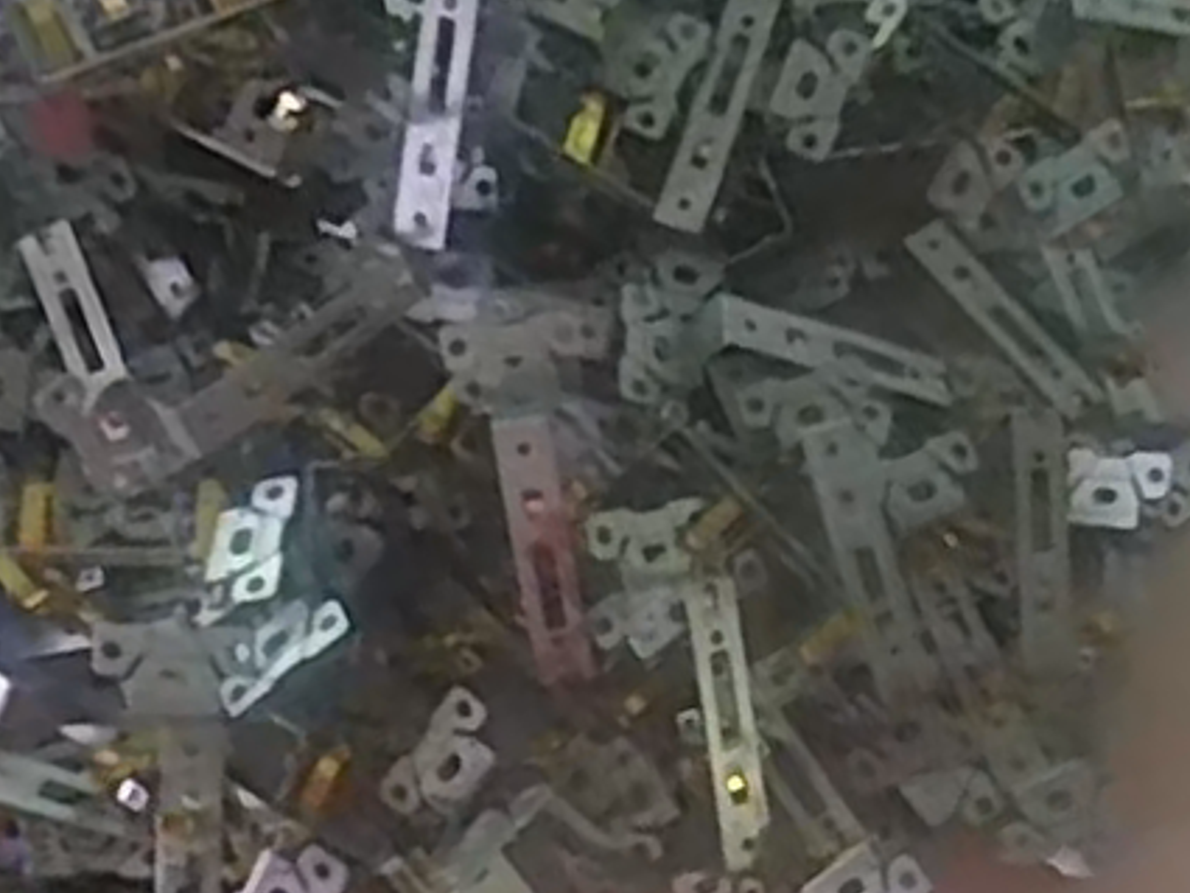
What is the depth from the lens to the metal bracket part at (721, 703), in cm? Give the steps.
Opposite edges: (708, 574), (753, 869)
True size across the line of sight ≈ 7.0 cm
Size in pixels = √((753 - 708)² + (869 - 574)²) = 298 px
Focal length ≈ 1660 px
Distance from the camera = focal length · true size / size in pixels = 1660 · 7.0 / 298 = 39.0 cm
